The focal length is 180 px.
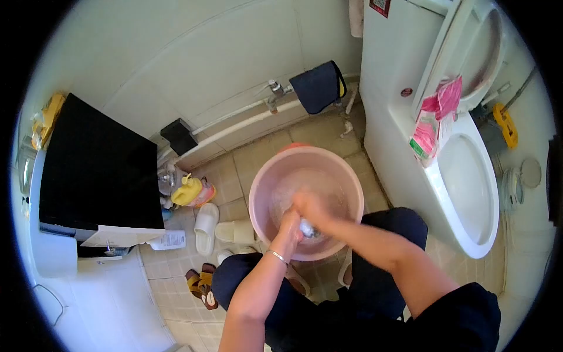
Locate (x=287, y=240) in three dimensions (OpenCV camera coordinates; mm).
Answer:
(1, 133, 388)

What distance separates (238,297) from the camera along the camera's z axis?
28.9 centimetres

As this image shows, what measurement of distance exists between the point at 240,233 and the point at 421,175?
68.7cm

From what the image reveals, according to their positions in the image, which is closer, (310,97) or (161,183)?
(310,97)

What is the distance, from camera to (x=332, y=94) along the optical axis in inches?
18.35

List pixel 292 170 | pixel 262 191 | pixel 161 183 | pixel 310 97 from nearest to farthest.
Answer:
pixel 310 97
pixel 262 191
pixel 292 170
pixel 161 183

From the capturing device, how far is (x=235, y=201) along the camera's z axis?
81.0cm

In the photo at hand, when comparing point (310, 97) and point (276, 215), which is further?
point (276, 215)

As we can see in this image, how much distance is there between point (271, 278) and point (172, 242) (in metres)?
0.634

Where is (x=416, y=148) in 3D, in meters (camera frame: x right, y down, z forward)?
(0.294, -0.073, 0.326)

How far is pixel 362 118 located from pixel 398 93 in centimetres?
40.9

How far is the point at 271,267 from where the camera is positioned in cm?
33.4

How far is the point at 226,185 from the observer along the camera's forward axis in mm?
836

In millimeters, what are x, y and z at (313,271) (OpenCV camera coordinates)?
(112, 387, 692)

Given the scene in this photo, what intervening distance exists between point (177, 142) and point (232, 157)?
0.323 metres

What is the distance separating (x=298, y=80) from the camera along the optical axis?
415mm

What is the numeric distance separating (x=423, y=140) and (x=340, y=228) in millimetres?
274

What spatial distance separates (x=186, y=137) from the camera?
59.3cm

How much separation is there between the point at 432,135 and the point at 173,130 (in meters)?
0.783

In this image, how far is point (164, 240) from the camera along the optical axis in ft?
2.120

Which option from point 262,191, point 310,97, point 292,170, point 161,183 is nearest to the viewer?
point 310,97

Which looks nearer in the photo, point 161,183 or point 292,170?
point 292,170

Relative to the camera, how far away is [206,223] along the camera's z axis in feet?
2.474
